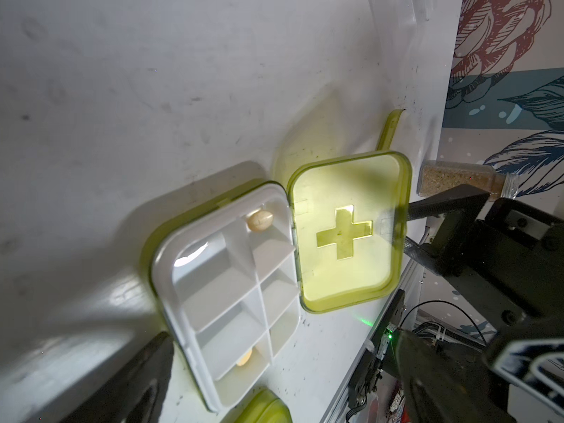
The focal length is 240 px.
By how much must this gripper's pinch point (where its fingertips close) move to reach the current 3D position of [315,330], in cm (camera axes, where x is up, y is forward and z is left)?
(-4.5, 10.5, -2.8)

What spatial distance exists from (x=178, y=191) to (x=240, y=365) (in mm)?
93

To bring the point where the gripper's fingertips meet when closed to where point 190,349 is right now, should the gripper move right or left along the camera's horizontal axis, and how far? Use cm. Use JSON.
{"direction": "left", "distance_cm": 3.6}

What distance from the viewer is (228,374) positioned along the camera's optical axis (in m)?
0.123

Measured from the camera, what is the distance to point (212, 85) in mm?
89

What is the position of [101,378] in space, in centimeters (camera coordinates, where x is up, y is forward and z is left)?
(-5.5, 8.5, 6.4)

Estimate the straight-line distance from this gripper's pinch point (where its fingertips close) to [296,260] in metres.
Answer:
0.047

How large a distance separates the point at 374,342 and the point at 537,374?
0.303 meters

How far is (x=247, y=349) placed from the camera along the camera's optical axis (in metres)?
0.110

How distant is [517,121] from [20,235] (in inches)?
23.32

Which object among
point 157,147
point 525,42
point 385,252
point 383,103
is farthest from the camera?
point 525,42

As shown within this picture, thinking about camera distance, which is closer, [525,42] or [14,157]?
[14,157]

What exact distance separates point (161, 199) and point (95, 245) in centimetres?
2.3

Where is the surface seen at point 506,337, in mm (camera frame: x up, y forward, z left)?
(-39, 79, -75)

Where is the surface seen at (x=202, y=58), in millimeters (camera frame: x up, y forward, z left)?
(51, 84, 28)

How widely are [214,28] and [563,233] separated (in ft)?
0.632

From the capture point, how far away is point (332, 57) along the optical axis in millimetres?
141

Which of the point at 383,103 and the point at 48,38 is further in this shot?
the point at 383,103

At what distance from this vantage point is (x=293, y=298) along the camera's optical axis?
12.8 centimetres

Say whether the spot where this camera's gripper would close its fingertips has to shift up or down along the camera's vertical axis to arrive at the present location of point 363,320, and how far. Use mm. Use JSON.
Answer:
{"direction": "down", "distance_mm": 85}

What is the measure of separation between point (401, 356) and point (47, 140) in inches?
5.18

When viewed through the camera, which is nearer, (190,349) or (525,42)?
(190,349)

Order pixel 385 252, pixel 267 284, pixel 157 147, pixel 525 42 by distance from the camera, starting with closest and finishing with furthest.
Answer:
1. pixel 157 147
2. pixel 267 284
3. pixel 385 252
4. pixel 525 42

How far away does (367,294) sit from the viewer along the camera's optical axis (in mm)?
156

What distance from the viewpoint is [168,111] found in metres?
0.080

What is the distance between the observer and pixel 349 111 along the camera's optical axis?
0.556 feet

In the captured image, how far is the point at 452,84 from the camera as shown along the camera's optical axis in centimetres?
44.0
